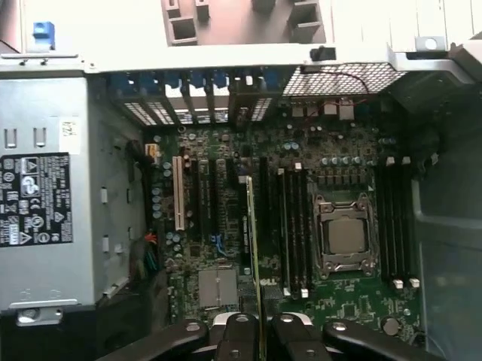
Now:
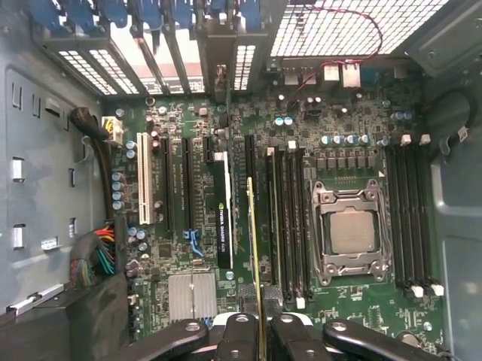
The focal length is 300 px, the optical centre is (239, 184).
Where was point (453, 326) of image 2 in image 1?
[427, 312]
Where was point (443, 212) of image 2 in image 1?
[420, 220]
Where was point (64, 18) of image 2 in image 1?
[132, 81]
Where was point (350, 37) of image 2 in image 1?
[344, 85]
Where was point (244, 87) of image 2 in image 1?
[259, 119]
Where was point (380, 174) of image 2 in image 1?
[370, 189]
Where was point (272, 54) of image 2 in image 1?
[283, 95]
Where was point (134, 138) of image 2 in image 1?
[169, 160]
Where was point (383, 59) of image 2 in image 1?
[372, 96]
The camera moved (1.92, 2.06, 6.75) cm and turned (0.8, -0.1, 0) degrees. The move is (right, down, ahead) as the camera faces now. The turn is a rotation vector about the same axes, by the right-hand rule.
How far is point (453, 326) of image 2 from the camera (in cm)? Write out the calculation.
Same point in image 1: (427, 312)
Lens distortion: small
Without the rotation = (427, 312) rotated by (-0.8, 0.1, 0) degrees = (429, 317)
Parallax in x = 429 - 453 = -24 px
Pixels from centre = 429 - 239 = 190 px
Depth = (focal length · move right - pixels from centre · move ahead) / parallax = (300 · 1.92 - 190 · 6.75) / (-24) = (576 - 1282.5) / (-24) = -706.5 / (-24) = 29.4 cm
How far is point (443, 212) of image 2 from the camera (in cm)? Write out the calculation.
Same point in image 1: (420, 220)
Lens distortion: small
Without the rotation = (420, 220) rotated by (-0.8, 0.1, 0) degrees = (421, 224)
Parallax in x = 421 - 443 = -22 px
Pixels from centre = 421 - 239 = 182 px
Depth = (focal length · move right - pixels from centre · move ahead) / parallax = (300 · 1.92 - 182 · 6.75) / (-22) = (576 - 1228.5) / (-22) = -652.5 / (-22) = 29.7 cm
